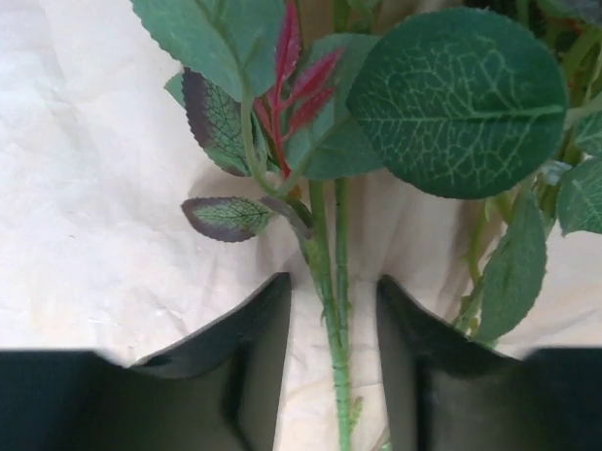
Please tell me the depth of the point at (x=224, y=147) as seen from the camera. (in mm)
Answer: 111 mm.
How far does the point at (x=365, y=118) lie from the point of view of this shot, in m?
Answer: About 0.078 m.
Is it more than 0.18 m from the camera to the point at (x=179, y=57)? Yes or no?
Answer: no
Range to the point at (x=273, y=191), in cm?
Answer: Somewhere near 11.1 cm.
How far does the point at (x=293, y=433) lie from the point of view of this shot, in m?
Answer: Approximately 0.191 m.
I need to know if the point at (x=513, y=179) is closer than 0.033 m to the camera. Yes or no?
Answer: no
